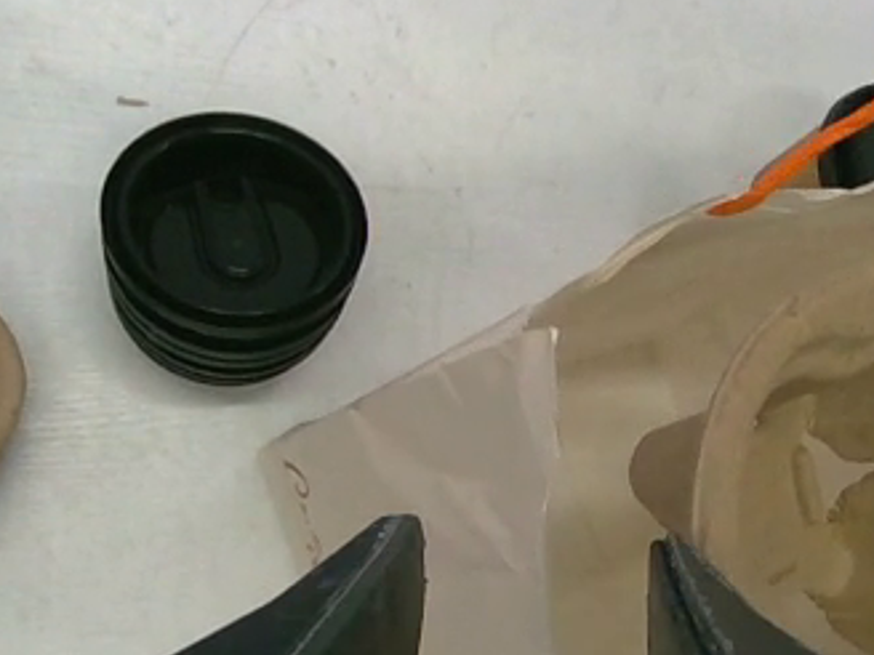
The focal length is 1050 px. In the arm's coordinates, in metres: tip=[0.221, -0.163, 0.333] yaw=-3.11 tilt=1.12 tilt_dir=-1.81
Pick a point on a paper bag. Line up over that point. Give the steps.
Paper bag: pixel (747, 363)
Going straight down, the gripper lands at: (191, 575)
Error right in the picture: about 0.037 m
Error up in the picture: about 0.031 m
Picture right, in the arm's axes = (cos(yaw), sin(yaw)) = (cos(-3.11), sin(-3.11)) = (-1.000, -0.032)
Picture up, in the arm's axes = (-sin(yaw), cos(yaw)) = (0.032, -1.000)
Move = error right * picture right + error up * picture up = 0.037 * (-1.000, -0.032) + 0.031 * (0.032, -1.000) = (-0.036, -0.032) m
New position = tip + move = (0.221, -0.163) + (-0.036, -0.032) = (0.185, -0.195) m
Length of the move = sqrt((-0.036)^2 + (-0.032)^2) = 0.048 m
Lined up already (within 0.02 m)? 0.048 >= 0.02, so no
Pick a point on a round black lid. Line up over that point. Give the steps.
Round black lid: pixel (233, 222)
Going straight down, the gripper lands at: (191, 575)
Error right in the picture: about -0.005 m (as if seen from straight overhead; perspective puts the point's pixel right of the landing spot)
Error up in the picture: about 0.127 m
Picture right, in the arm's axes = (cos(yaw), sin(yaw)) = (cos(-3.11), sin(-3.11)) = (-1.000, -0.032)
Picture up, in the arm's axes = (-sin(yaw), cos(yaw)) = (0.032, -1.000)
Move = error right * picture right + error up * picture up = -0.005 * (-1.000, -0.032) + 0.127 * (0.032, -1.000) = (0.009, -0.127) m
New position = tip + move = (0.221, -0.163) + (0.009, -0.127) = (0.230, -0.290) m
Length of the move = sqrt(0.009^2 + (-0.127)^2) = 0.127 m
Lined up already (within 0.02 m)? 0.127 >= 0.02, so no
